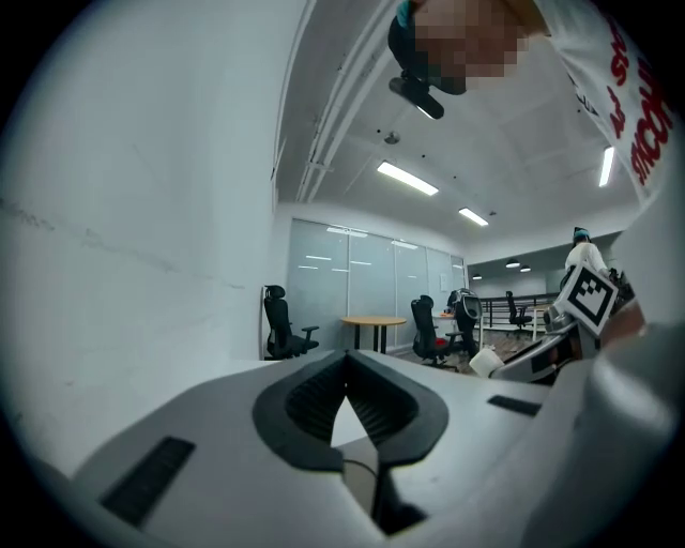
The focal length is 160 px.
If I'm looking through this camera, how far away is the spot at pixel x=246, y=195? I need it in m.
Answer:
0.616 m.
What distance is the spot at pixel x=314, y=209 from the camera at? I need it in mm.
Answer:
2610 mm.
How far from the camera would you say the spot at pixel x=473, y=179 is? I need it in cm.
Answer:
271.1 cm.
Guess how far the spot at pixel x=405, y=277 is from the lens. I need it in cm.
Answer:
315.8 cm.
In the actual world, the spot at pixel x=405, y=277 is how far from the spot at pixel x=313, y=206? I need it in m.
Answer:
2.226 m.
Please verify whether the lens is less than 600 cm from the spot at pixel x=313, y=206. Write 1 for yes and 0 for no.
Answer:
1
